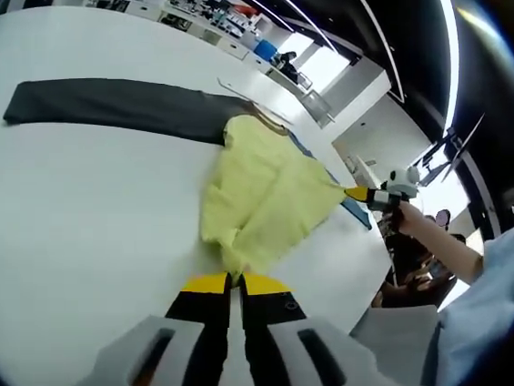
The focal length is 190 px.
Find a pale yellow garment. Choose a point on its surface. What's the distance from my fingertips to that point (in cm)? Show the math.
Where the fingertips would meet: pixel (229, 265), depth ≈ 12.4 cm
Pale yellow garment: pixel (269, 194), depth ≈ 24.2 cm
Forward = object depth - fingertip depth = 24.2 - 12.4 = 11.8 cm
Right of the fingertips ≈ 4.9 cm
Down from the fingertips ≈ -4.7 cm
Total distance = √(forward² + right² + down²) = √(11.8² + 4.9² + (-4.7)²) = 13.6 cm
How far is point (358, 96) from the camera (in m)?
3.128
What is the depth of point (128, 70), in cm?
24.1
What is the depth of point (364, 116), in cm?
391.9
